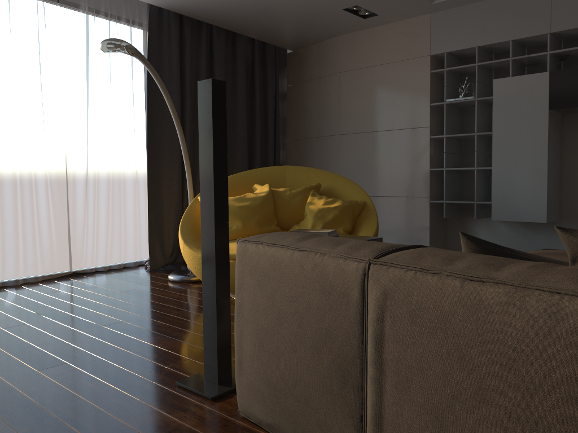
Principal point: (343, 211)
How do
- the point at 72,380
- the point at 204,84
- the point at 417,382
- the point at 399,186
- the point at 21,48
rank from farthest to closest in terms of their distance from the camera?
the point at 399,186, the point at 21,48, the point at 72,380, the point at 204,84, the point at 417,382

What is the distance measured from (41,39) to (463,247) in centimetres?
441

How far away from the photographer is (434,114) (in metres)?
4.98

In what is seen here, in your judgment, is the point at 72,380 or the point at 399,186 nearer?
the point at 72,380

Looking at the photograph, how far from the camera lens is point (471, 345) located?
3.29 ft

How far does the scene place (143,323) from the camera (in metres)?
3.03

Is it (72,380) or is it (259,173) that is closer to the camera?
(72,380)

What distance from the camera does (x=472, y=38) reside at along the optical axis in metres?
4.60

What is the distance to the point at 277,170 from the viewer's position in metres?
4.37

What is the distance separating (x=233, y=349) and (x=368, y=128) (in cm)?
338

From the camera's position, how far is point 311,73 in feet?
19.6

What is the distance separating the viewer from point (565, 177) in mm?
4504

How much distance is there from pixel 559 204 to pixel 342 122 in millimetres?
2439

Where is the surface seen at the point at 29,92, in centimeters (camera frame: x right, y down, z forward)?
(-267, -101, 421)

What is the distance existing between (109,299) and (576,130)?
13.5 ft

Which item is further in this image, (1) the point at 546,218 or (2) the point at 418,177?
(2) the point at 418,177

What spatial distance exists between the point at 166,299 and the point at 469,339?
308cm

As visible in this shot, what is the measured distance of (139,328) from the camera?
2909 millimetres

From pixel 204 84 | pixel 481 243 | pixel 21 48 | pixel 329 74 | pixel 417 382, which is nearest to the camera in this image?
pixel 417 382

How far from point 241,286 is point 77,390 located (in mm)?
956

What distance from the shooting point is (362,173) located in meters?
5.46

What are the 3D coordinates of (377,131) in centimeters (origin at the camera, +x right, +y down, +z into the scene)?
(36, -86, 531)

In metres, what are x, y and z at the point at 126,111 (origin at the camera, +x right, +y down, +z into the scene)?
(-2.16, -1.00, 4.94)
